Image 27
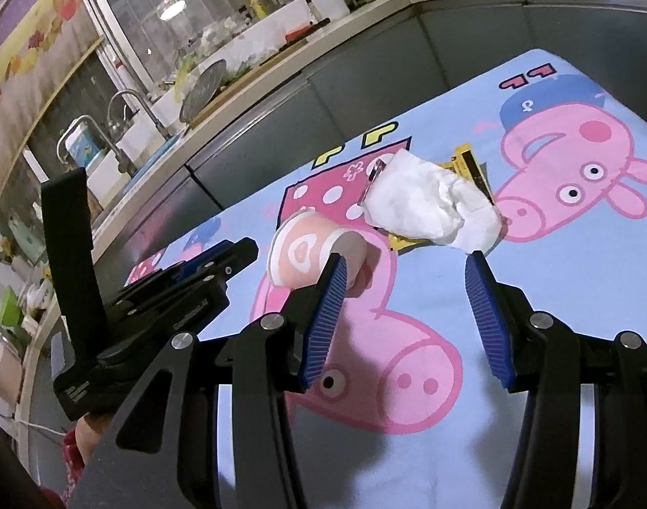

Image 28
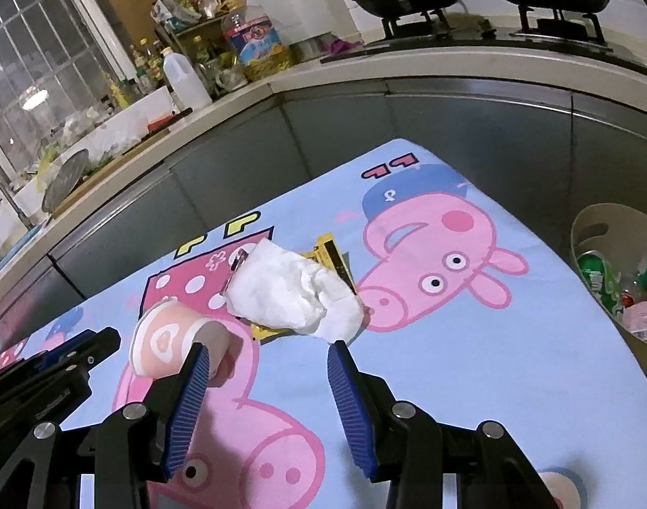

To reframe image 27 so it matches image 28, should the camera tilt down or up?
up
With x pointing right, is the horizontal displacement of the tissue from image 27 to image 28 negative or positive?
negative
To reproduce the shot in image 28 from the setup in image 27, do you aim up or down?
up
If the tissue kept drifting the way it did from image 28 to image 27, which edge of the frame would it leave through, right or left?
right
